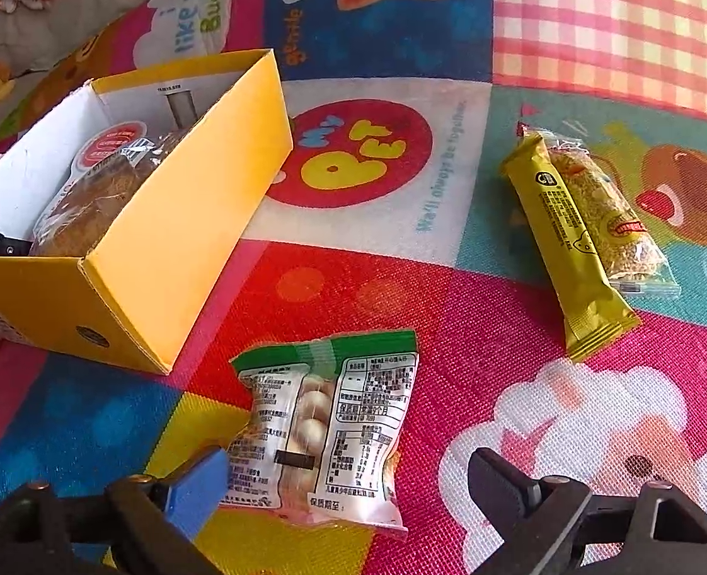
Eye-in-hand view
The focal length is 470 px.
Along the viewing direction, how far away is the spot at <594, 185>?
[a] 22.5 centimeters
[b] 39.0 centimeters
[a] 22.5 centimeters
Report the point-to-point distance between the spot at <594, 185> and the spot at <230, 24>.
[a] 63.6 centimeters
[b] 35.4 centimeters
[b] 35.4 centimeters
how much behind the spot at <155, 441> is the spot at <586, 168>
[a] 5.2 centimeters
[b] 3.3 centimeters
[a] 5.2 centimeters
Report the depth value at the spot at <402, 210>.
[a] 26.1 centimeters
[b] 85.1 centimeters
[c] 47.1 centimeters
[a] 26.1 centimeters
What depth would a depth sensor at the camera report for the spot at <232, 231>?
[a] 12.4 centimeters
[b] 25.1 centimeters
[b] 25.1 centimeters
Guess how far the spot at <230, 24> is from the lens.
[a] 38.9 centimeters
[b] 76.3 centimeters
[a] 38.9 centimeters
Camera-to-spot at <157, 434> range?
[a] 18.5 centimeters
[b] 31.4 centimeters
[a] 18.5 centimeters
